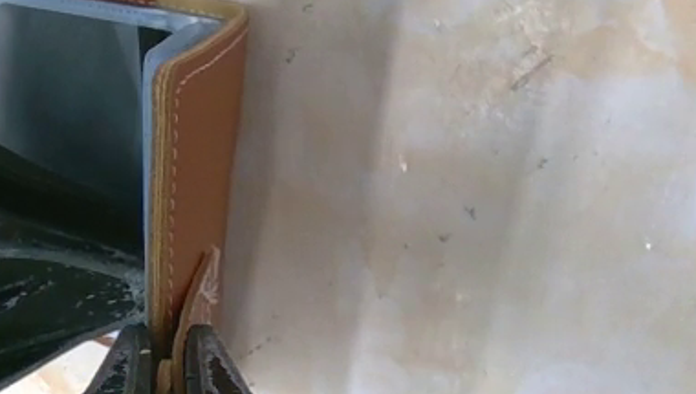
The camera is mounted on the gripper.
> Give me the range from the camera to the surface at (x=504, y=158). [centimetres] No need to be exact. Digits only.
18
> What's the distance to the surface at (x=206, y=116) from the camera position? [centimetres] No need to be exact. Digits only.
14
> From the camera, how far is the surface at (x=356, y=21)? [centimetres] No need to be exact. Digits only.
18
